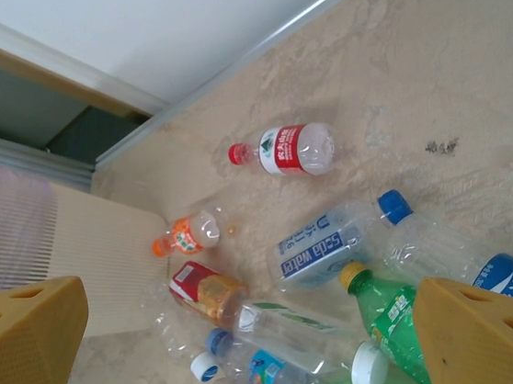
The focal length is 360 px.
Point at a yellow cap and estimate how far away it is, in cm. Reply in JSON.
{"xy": [354, 268], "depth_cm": 35.9}
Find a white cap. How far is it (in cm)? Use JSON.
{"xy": [370, 363], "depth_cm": 31.0}
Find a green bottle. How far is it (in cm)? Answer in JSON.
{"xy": [384, 300], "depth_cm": 31.9}
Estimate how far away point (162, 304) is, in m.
0.535
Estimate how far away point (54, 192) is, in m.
0.523
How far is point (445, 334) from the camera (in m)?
0.080
